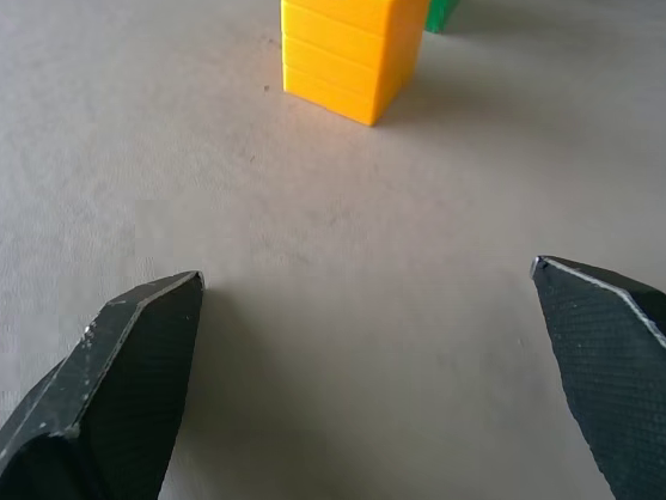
Which of the yellow cube at 353,42 and the spot at 75,41 is at the greater distance from the camera? Reply in plain English.
My answer is the spot at 75,41.
Not the pixel distance, the real one: how far is the yellow cube at 353,42 from the spot at 382,251? Reply in plain English.
They're about 5.4cm apart.
Depth reading at the spot at 382,251? Reply in plain English.
Its depth is about 11.1cm.
How much is the distance from the spot at 454,141 to the spot at 109,14? Reply in plain English.
Looks like 12.6cm.
Identify whichever of the spot at 396,147 and the spot at 109,14 lies farther from the camera. Reply in plain English.
The spot at 109,14 is the more distant one.
How far away does the spot at 255,114 sit from the point where this was shot? Reply in plain English.
It's about 13.6cm away.
